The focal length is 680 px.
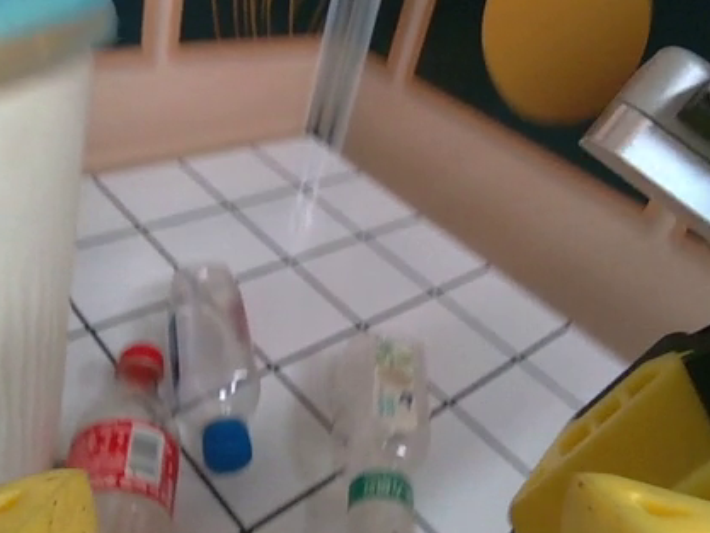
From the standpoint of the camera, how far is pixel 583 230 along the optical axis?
2.301ft

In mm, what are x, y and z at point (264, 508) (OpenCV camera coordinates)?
(-57, 151, 419)

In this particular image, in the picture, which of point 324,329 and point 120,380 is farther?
point 324,329

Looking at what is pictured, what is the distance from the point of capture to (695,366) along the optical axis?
16.9 centimetres

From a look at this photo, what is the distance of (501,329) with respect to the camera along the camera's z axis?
63.1cm

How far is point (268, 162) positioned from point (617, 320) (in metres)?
0.413

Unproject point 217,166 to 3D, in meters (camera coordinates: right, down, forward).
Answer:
(-0.153, -0.112, 0.740)

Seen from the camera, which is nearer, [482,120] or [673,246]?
[673,246]

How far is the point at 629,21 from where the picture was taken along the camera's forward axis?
62.4 cm

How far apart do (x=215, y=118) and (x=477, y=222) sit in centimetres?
33.0

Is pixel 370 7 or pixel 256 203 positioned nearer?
pixel 256 203

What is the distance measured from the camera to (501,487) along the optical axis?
481 mm

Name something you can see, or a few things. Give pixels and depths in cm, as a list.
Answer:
- blue-cap bottle (211, 358): 44.0 cm
- red-label bottle (126, 460): 34.9 cm

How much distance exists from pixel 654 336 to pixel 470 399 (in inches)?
9.58

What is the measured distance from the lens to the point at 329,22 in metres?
0.825

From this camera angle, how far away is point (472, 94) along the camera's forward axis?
75.3 centimetres

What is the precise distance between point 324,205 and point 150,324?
0.881 ft

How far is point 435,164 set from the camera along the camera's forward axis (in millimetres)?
810
